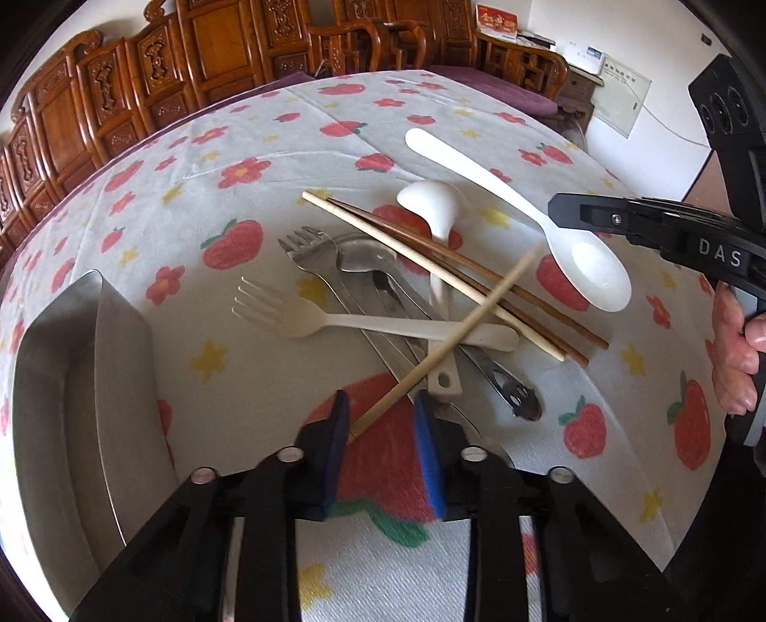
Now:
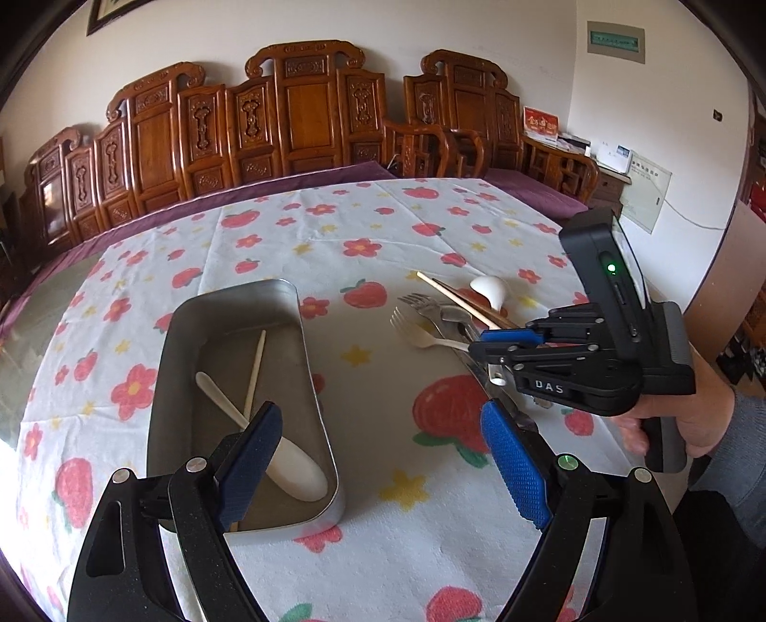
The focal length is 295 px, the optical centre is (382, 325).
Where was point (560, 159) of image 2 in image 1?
[521, 54]
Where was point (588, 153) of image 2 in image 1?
[553, 50]
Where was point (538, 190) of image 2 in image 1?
[497, 84]
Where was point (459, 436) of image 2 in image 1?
[375, 495]
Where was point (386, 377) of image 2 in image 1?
[250, 396]
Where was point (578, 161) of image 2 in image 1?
[542, 57]
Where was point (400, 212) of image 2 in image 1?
[308, 114]
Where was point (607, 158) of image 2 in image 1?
[575, 58]
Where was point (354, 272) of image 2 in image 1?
[224, 212]
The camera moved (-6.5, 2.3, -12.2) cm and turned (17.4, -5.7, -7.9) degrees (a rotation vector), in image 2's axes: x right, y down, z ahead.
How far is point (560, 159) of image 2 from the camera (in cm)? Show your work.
In image 1: (521, 54)
Lens distortion: too large to triangulate
Estimated depth ≈ 108.8 cm
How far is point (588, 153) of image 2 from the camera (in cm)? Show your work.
In image 1: (553, 50)
Lens distortion: too large to triangulate
Estimated depth ≈ 125.0 cm
